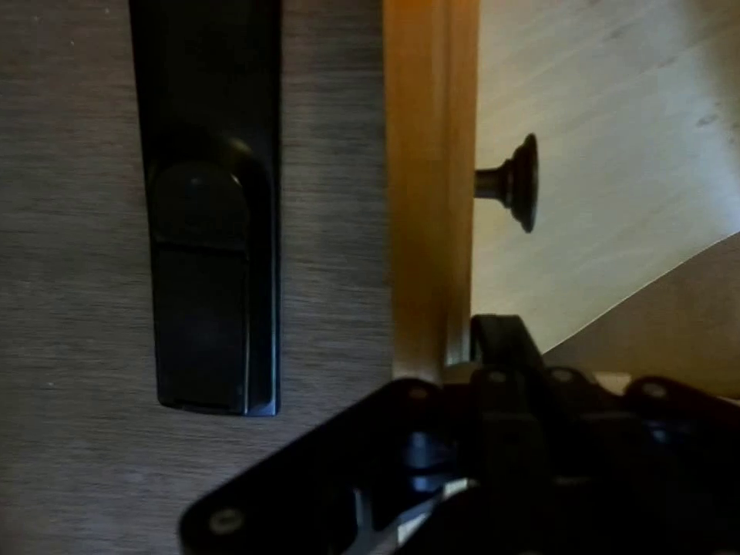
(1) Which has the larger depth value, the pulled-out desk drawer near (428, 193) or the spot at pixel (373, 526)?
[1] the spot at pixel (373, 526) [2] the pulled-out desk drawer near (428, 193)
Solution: 2
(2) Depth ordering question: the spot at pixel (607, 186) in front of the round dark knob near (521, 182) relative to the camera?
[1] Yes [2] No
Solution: 2
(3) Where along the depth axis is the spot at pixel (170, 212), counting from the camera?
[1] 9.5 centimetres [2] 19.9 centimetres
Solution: 2
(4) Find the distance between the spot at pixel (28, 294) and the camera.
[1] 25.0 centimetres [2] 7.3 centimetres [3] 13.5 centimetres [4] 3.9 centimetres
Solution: 1
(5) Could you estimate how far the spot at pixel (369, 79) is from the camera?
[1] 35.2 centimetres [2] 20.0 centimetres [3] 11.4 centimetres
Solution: 2
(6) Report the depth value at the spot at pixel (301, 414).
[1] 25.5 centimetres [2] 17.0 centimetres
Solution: 1
